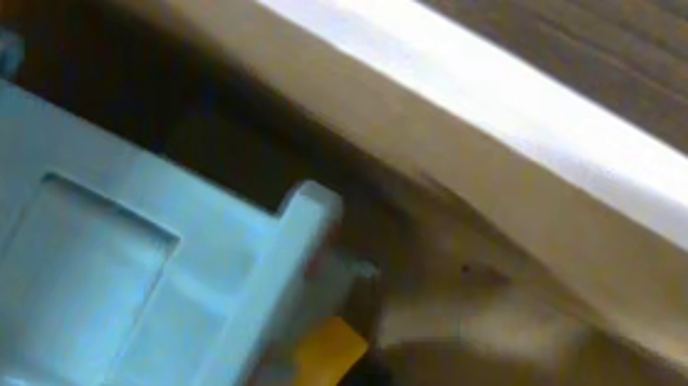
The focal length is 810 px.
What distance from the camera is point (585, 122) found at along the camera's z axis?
0.056 meters

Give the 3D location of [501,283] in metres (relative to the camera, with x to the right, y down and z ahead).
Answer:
(0.030, 0.017, 0.149)

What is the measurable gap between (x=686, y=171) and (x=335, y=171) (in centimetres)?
10.5

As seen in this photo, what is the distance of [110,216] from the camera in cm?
9.3

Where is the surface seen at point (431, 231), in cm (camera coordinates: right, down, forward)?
(1.7, 0.7, 15.1)

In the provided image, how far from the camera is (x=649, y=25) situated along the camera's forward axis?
0.154m

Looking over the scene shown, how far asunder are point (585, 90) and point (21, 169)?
4.06 inches

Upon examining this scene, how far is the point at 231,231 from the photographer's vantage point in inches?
3.59

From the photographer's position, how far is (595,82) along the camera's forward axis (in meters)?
0.154

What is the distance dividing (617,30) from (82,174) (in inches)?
4.21

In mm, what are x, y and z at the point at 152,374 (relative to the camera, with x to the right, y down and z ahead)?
(-21, 20, 90)

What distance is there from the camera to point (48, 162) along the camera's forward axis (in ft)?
0.309

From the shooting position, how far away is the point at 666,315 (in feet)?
0.286

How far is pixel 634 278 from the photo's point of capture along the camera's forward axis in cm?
7.7

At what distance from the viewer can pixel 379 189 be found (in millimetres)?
150
